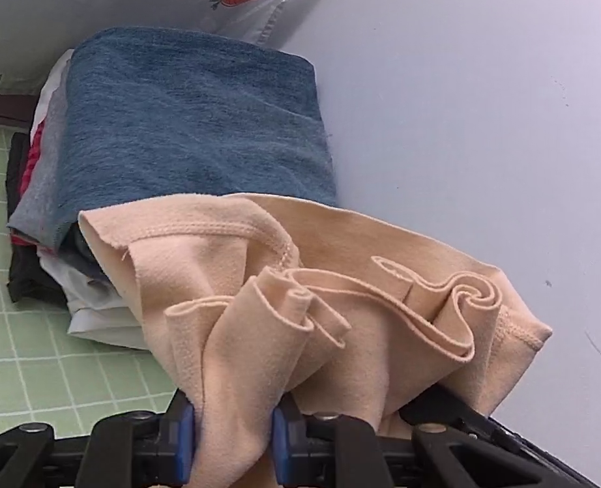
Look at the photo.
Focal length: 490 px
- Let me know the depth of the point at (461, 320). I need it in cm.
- about 14.4 centimetres
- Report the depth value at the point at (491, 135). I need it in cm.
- about 45.1 centimetres
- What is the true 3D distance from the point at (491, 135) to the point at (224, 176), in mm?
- about 272 millimetres
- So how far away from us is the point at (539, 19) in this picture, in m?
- about 0.410 metres
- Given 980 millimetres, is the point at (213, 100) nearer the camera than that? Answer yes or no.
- yes
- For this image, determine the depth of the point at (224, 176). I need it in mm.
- about 351 millimetres
